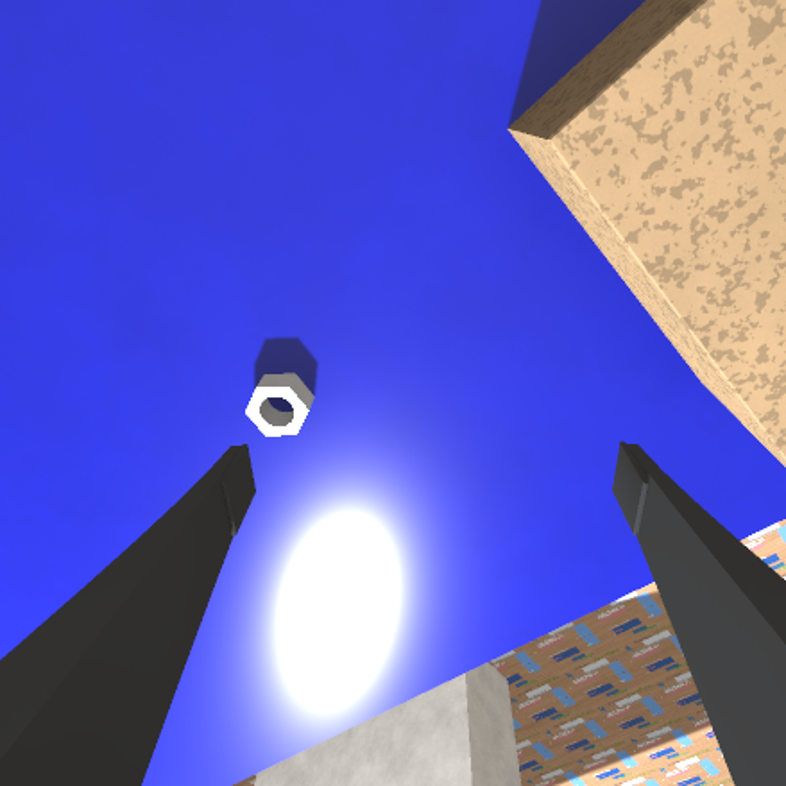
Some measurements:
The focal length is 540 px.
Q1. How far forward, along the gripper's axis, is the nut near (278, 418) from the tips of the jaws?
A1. 17.5 cm

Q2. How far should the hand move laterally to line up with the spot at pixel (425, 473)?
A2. 0.2 cm to the left

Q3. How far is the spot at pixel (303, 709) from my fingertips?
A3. 43.4 cm

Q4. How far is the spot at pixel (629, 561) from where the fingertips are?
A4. 31.0 cm

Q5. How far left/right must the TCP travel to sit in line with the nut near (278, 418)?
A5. 9.0 cm to the left

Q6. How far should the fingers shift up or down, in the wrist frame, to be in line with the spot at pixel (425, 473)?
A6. 13.6 cm down

